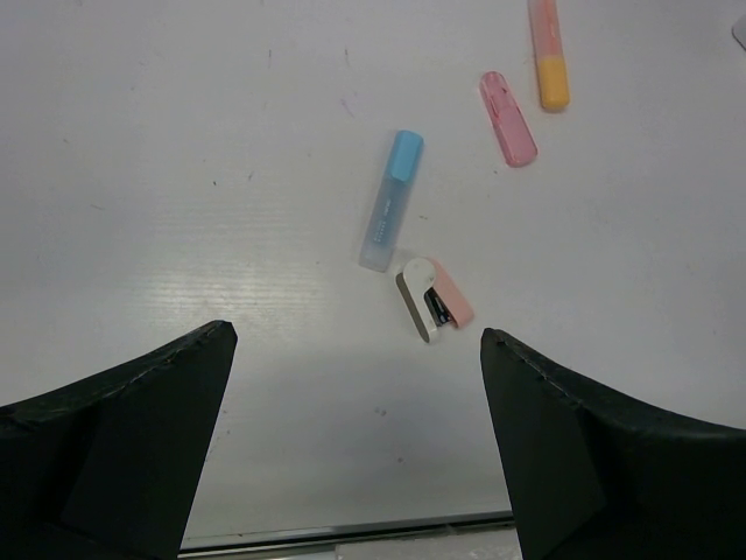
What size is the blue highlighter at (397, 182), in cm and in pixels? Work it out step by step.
True span ≈ 11.5 cm
Opposite edges: (372, 268), (412, 132)
Span in pixels = √((412 - 372)² + (268 - 132)²) = 142 px
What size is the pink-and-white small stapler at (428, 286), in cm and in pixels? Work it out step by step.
True span ≈ 5.3 cm
Opposite edges: (415, 259), (446, 322)
Span in pixels = √((446 - 415)² + (322 - 259)²) = 70 px
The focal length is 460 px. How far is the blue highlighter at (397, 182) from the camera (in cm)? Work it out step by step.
Distance from the camera = focal length · true span / span in pixels = 460 · 11.5 / 142 = 37.3 cm
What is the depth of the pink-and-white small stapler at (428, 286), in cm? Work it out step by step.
Distance from the camera = focal length · true span / span in pixels = 460 · 5.3 / 70 = 34.8 cm
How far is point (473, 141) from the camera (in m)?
0.392
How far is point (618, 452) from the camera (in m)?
0.065
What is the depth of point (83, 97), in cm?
34.8
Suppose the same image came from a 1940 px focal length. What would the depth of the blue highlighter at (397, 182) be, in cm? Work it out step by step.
Distance from the camera = focal length · true span / span in pixels = 1940 · 11.5 / 142 = 157.1 cm
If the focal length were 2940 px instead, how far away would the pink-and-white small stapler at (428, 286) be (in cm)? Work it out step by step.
Distance from the camera = focal length · true span / span in pixels = 2940 · 5.3 / 70 = 222.6 cm
